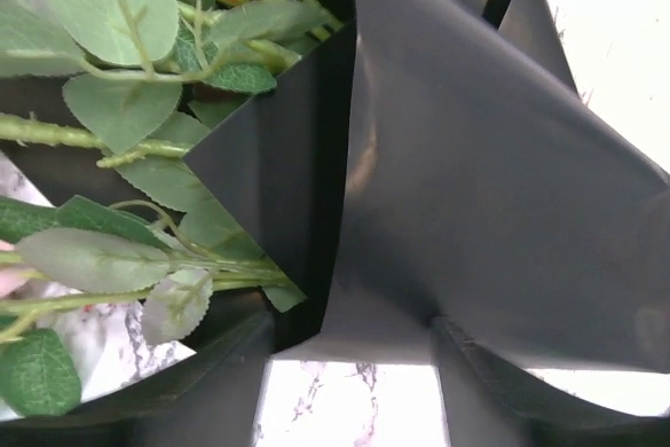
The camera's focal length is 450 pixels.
How far should the hand move laterally to line up with the thin green flower stem @ (24,131), in cm? A rough figure will do.
left: 10 centimeters
From where this photo was taken, how far away is the thin green flower stem @ (24,131), in cm? A rough figure will do.
around 14 centimeters
